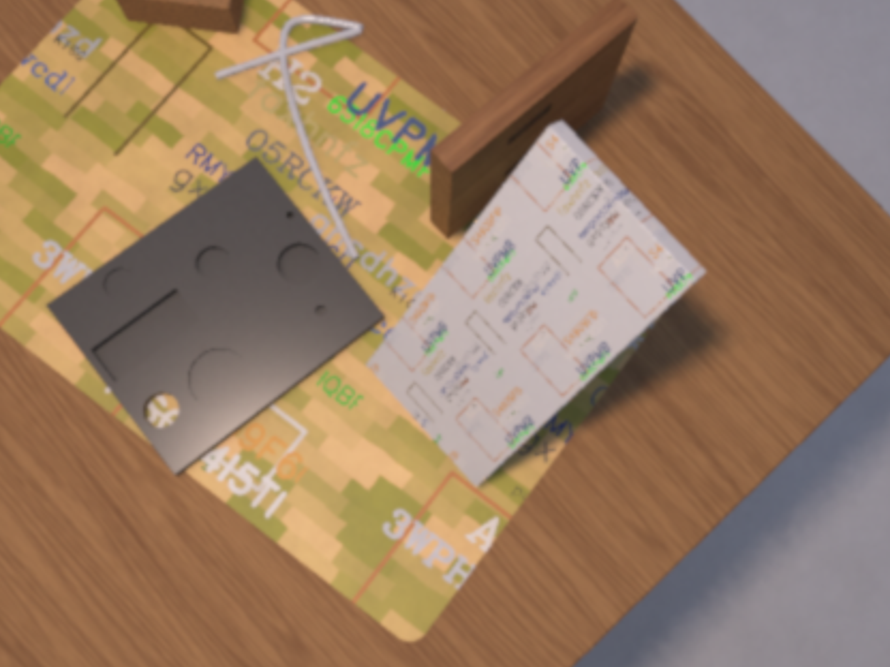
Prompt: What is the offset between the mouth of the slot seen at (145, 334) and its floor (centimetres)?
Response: 0.9

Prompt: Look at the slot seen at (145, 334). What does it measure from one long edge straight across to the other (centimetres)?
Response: 3.1

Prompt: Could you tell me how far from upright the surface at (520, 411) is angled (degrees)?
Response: 39

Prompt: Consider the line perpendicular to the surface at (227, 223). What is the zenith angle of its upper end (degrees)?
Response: 0

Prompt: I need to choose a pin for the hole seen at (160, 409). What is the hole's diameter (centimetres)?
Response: 2.6

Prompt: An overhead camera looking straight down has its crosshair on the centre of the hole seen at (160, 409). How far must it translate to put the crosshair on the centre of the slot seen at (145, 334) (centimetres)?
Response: 5.8

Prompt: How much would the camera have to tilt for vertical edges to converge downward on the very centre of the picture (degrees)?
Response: 13

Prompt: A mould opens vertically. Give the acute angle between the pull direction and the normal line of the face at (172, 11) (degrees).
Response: 89

